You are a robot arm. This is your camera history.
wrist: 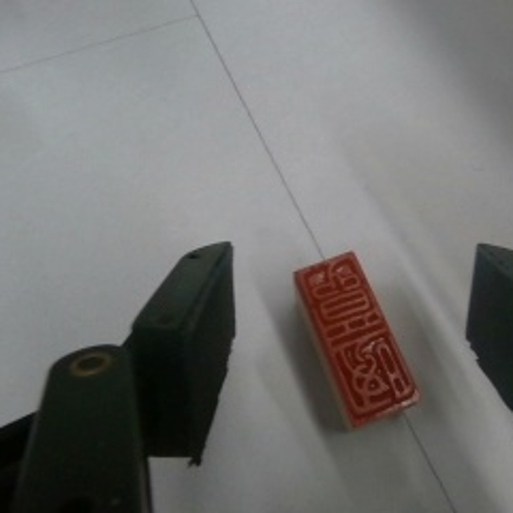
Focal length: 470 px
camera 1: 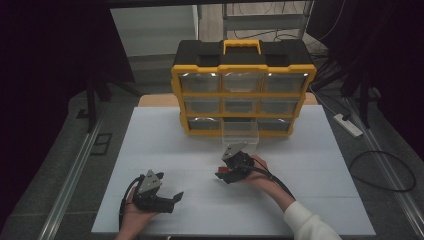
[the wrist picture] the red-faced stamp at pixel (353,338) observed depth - 9.8 cm.
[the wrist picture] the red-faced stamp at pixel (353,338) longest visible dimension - 3.4 cm.
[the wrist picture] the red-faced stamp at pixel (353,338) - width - 1.6 cm.
